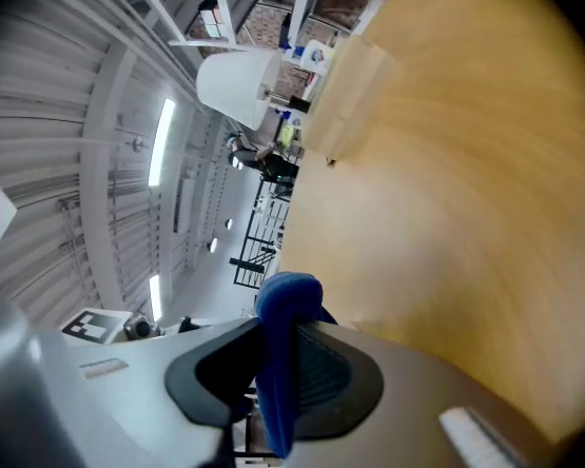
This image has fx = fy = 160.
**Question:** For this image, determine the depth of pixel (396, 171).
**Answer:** It's 6.2 inches away.

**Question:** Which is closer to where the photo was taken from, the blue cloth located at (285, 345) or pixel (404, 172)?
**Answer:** Pretty sure it's the blue cloth located at (285, 345).

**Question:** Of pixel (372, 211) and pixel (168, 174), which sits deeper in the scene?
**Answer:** That would be pixel (168, 174).

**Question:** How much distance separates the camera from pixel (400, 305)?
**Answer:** 4.6 inches.

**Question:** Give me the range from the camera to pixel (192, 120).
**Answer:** About 97.9 inches.

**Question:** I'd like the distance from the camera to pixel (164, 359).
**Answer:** It's about 1.6 inches away.

